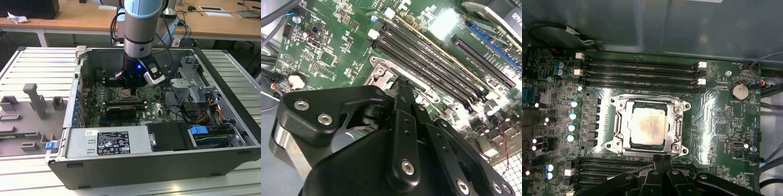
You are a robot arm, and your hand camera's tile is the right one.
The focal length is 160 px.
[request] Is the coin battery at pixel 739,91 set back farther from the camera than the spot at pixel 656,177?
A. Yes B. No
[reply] A
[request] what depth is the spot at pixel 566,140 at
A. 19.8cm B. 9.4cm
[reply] A
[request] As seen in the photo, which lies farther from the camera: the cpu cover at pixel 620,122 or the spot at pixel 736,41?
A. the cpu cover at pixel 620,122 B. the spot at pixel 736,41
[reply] A
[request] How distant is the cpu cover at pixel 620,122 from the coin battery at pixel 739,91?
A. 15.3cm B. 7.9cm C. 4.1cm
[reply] A
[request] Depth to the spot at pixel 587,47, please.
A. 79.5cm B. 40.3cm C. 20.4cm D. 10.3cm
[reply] C
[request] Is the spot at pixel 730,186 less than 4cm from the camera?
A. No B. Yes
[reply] A
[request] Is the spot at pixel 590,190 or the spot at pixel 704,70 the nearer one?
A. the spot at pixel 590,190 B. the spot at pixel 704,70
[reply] A
